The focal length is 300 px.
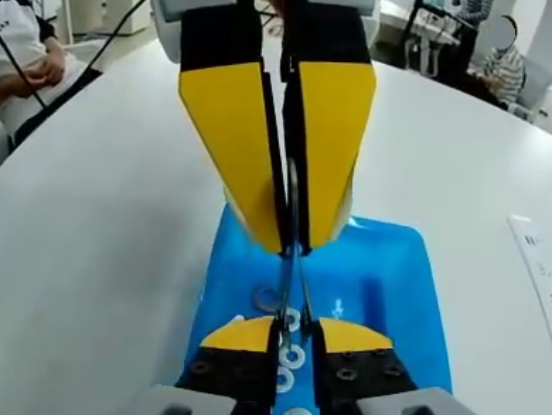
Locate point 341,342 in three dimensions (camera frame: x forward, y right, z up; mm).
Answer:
(90, 21, -45)

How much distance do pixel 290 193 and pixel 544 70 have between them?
8.408ft

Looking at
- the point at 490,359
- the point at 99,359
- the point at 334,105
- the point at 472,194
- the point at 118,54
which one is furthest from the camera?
the point at 118,54

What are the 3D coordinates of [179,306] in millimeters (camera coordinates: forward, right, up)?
(173, -61, -62)

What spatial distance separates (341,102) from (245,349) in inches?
3.01

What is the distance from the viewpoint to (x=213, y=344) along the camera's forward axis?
8.5cm

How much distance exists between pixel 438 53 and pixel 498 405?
89.47 inches

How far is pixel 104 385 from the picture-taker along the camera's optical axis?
0.13m

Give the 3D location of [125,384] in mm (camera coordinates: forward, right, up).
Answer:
(132, -86, -101)

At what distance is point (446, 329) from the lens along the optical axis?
18.2 centimetres

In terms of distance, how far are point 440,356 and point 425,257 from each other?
61mm

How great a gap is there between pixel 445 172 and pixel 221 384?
0.35 meters

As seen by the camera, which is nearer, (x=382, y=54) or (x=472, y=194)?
(x=472, y=194)

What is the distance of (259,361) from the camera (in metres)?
0.08

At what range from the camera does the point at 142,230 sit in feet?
0.67

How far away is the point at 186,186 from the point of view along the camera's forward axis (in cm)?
24.3

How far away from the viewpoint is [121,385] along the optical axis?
0.13 meters

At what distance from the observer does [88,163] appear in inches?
9.45

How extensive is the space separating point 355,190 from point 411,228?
0.10 m

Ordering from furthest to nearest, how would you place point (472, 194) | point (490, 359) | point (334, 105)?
1. point (472, 194)
2. point (490, 359)
3. point (334, 105)

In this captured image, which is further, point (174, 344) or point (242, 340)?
point (174, 344)

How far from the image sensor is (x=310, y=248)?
73 mm

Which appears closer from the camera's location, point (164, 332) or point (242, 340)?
point (242, 340)
